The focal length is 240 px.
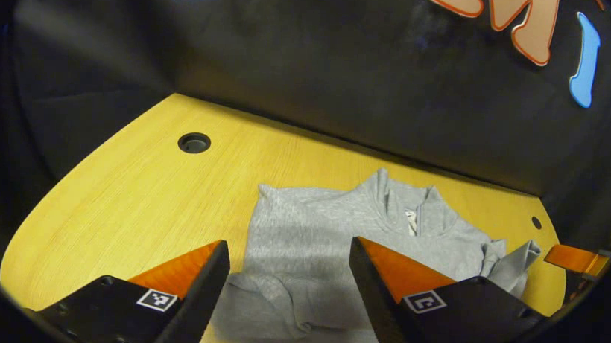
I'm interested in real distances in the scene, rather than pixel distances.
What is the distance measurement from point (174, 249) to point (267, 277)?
0.325 ft

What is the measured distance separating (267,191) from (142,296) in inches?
9.04

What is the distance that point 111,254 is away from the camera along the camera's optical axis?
174mm

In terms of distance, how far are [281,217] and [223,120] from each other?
22.7 cm

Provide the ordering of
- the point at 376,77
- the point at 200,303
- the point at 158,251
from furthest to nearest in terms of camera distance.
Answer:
the point at 376,77 > the point at 158,251 > the point at 200,303

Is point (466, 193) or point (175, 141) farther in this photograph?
point (466, 193)

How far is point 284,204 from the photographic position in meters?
0.290

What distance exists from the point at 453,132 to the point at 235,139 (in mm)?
380

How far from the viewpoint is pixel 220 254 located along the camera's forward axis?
13.1 cm

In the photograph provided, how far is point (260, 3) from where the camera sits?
9.70 inches

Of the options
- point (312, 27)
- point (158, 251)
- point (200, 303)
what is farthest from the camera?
point (312, 27)

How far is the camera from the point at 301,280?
22.6 centimetres

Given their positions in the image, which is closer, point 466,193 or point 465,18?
point 465,18

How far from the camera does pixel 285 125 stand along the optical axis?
41.8cm

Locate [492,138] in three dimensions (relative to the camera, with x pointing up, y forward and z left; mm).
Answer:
(58, 357, -369)

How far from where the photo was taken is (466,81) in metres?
0.291

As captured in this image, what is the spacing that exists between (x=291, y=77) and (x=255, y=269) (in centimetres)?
30.1

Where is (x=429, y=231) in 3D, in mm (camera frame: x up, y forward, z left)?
(-106, 312, -183)

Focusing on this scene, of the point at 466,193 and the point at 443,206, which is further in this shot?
the point at 466,193

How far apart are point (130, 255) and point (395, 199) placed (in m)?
0.354

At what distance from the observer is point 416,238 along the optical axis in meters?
0.299

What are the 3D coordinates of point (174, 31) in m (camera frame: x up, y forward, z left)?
(0.254, 0.282, 0.215)

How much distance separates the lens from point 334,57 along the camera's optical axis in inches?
11.93
